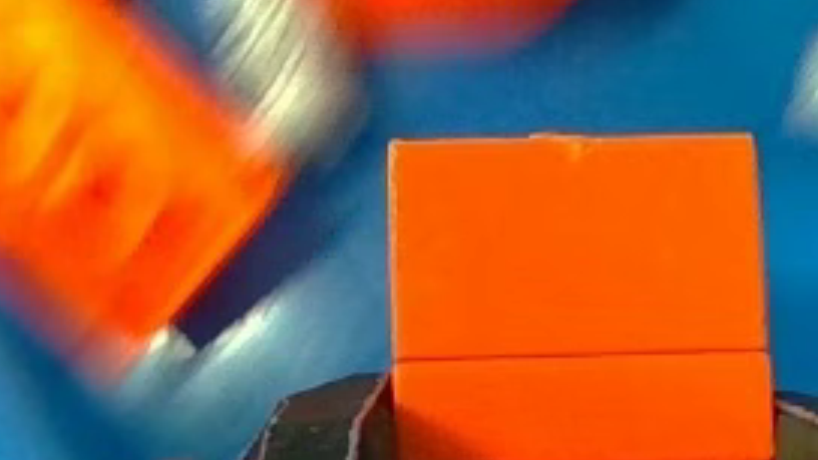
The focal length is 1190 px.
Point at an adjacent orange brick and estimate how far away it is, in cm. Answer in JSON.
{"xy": [542, 245], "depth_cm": 10.5}
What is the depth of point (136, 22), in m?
0.143
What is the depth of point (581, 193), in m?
0.106
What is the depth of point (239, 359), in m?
0.137
